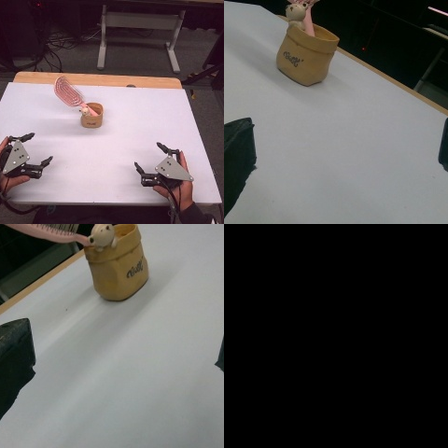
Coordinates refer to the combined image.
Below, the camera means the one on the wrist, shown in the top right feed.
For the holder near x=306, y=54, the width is 0.077m.
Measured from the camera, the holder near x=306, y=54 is 0.288m away.
